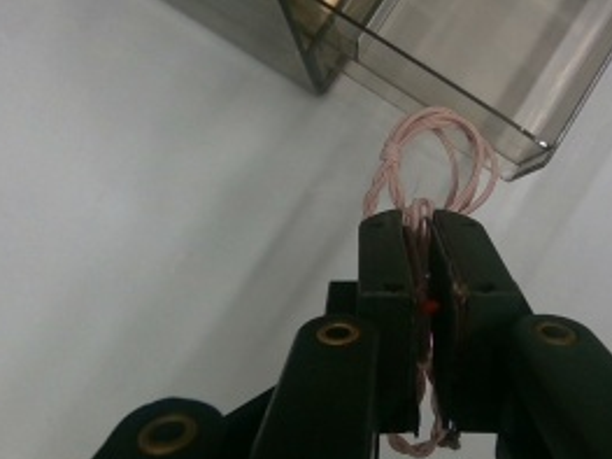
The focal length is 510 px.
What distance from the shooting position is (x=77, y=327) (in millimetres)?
216

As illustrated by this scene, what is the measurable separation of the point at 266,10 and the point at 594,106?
0.432 ft

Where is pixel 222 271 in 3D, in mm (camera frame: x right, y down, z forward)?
(-33, 17, 208)

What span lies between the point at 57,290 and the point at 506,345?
19.5 centimetres

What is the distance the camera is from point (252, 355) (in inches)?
7.97

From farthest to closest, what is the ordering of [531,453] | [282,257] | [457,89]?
[282,257] → [457,89] → [531,453]

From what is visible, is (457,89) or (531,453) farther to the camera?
(457,89)

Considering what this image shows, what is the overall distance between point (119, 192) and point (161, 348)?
66mm

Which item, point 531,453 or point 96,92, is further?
point 96,92

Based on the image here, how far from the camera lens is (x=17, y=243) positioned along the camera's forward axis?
224 millimetres

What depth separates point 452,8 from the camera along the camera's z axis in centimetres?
20.1

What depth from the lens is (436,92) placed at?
15.3 centimetres

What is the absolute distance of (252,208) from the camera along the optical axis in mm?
208

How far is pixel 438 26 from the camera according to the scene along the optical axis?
20.1 cm

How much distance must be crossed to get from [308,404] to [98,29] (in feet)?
0.70

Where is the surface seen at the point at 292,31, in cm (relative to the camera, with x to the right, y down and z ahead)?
(-0.4, -5.9, 15.2)

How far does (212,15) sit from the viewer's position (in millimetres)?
193
